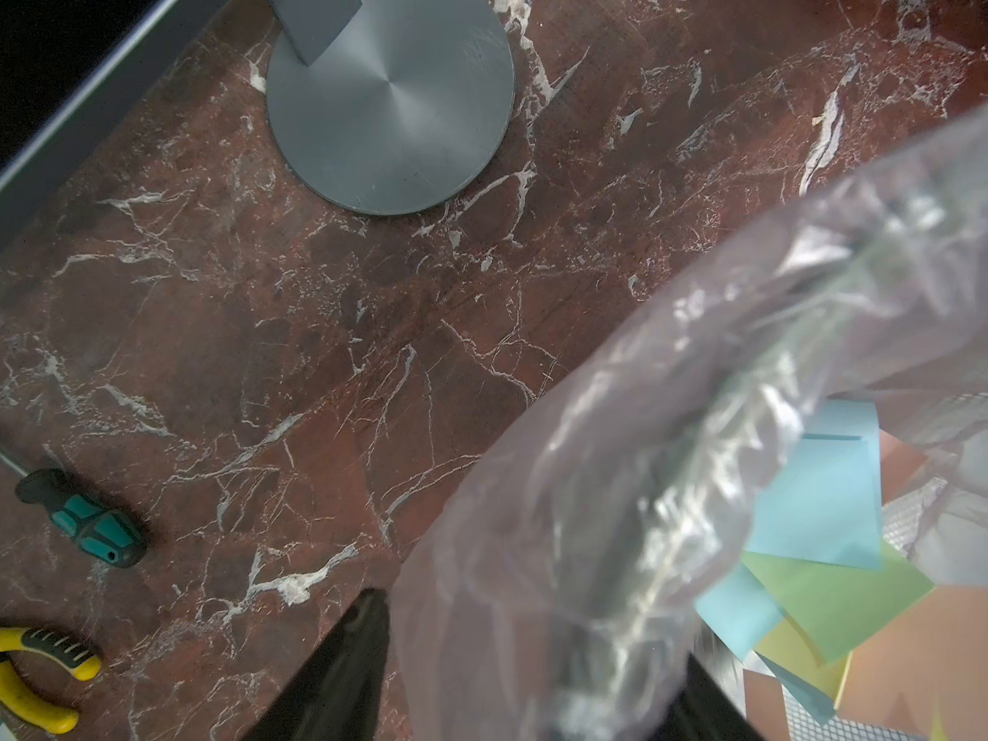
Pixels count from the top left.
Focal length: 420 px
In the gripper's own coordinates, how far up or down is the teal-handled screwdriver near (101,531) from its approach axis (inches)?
5.7 inches down
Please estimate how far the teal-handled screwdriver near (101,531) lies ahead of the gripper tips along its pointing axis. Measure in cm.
15.4 centimeters
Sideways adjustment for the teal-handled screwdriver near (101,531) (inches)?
11.2 inches left
